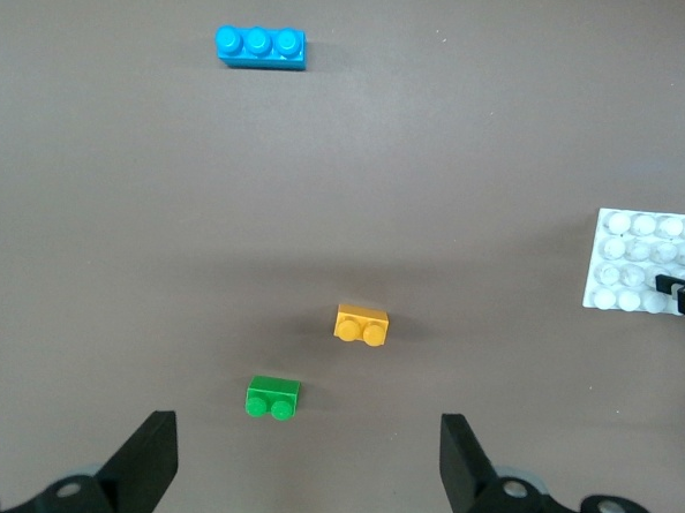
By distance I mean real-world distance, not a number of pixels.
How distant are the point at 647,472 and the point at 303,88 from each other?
2.274ft

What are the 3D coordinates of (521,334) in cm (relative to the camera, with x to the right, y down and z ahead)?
(23.4, 10.2, 58.3)

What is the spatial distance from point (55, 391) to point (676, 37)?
89.2 cm

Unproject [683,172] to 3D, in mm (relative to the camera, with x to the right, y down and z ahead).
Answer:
(418, -103, 546)

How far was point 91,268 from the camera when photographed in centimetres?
56.4

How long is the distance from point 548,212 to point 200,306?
0.455m

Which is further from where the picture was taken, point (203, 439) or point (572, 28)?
point (203, 439)

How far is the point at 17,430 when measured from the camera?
0.607 metres

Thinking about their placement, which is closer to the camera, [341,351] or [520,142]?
[520,142]

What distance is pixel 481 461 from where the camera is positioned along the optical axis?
11.8 cm

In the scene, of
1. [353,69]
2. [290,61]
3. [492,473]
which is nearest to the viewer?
[492,473]

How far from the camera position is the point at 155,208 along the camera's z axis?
21.67 inches

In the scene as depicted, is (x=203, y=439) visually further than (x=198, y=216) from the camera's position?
Yes

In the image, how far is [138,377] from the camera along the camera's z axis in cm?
59.3

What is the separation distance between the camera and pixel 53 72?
519mm

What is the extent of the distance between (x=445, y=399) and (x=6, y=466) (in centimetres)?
61.7

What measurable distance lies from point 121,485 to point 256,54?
46.0 cm

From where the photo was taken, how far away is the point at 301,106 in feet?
1.737

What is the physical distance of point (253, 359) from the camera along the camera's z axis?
589mm

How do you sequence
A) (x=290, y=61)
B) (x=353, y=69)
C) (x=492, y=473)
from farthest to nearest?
1. (x=353, y=69)
2. (x=290, y=61)
3. (x=492, y=473)

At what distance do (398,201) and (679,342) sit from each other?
0.420 m

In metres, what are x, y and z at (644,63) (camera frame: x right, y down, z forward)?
(0.354, -0.226, 0.521)

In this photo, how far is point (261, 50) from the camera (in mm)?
475
